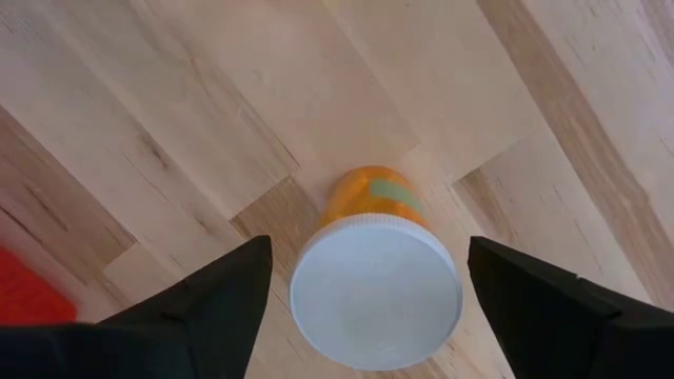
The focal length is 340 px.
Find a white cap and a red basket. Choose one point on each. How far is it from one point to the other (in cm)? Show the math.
White cap: at (375, 284), depth ~ 8.5 cm
Red basket: at (34, 305), depth ~ 16.1 cm
Offset across the image ~ 15.8 cm
Depth offset = 16.1 - 8.5 = 7.6 cm
Total distance = sqrt(offset across the image**2 + depth offset**2) = sqrt(15.8**2 + 7.6**2) = 17.5 cm
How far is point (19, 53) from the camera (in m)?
0.139
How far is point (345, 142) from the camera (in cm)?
14.1
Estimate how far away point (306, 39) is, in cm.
12.9
